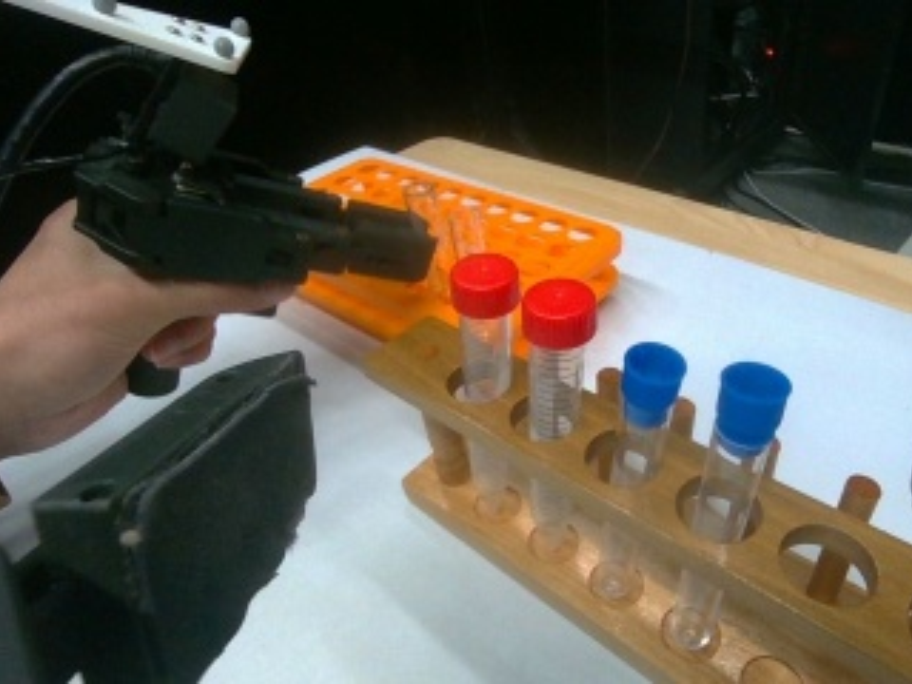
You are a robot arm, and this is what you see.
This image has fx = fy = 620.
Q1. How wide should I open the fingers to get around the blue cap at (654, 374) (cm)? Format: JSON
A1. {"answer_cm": 1.4}

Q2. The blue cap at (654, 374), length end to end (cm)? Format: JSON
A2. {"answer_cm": 2.2}

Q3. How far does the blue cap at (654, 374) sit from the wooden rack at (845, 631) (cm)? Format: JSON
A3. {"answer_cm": 7.2}

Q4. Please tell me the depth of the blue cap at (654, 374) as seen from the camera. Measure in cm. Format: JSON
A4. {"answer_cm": 15.8}

